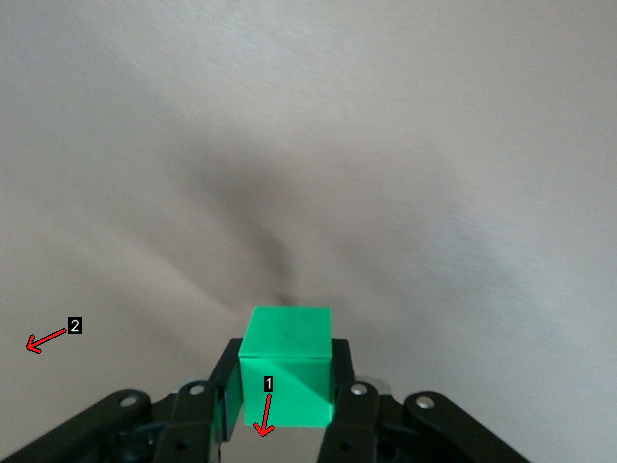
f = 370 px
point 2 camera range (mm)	218
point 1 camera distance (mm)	236
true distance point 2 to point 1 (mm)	150
